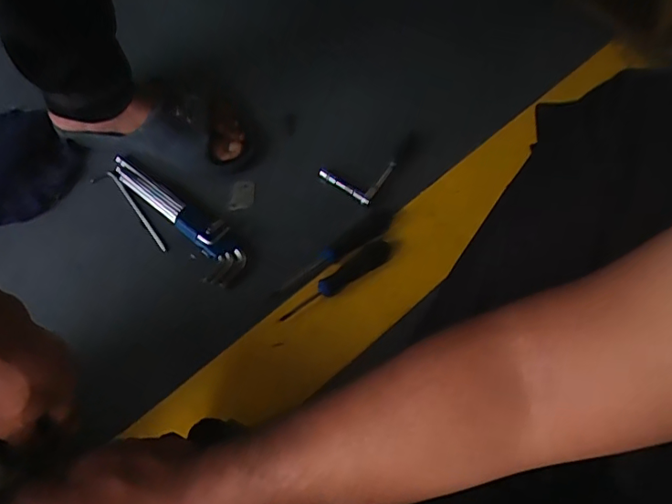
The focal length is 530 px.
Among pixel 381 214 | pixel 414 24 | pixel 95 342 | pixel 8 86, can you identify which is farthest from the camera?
pixel 8 86

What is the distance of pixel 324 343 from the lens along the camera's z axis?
0.615 meters

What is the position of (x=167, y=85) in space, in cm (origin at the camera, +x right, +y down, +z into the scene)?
(-21.7, -21.4, 68.1)

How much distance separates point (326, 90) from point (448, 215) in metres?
0.230

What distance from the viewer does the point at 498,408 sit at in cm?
29.9

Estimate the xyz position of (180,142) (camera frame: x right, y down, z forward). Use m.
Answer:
(-0.194, -0.136, 0.661)

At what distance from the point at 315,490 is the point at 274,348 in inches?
10.41

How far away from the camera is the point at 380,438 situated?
321mm

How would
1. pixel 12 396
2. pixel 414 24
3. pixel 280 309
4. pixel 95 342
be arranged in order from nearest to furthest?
pixel 12 396 → pixel 414 24 → pixel 95 342 → pixel 280 309

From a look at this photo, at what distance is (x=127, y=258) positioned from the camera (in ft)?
1.995

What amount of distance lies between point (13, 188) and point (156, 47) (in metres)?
0.252

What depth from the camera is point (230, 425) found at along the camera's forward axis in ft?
1.631

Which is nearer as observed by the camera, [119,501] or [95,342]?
[119,501]

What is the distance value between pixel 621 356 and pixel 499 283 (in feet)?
1.148

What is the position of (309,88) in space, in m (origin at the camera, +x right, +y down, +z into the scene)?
(-0.034, -0.213, 0.688)

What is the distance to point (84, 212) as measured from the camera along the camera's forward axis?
65.7cm

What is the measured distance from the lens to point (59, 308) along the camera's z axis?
1.869ft

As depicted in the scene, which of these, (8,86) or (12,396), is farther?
(8,86)

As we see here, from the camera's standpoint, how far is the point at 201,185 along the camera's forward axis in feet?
2.213

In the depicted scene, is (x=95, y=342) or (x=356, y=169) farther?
(x=356, y=169)

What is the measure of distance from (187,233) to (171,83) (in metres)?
0.204

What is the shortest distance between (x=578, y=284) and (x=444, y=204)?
41.1cm

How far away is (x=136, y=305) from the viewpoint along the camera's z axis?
0.578 m
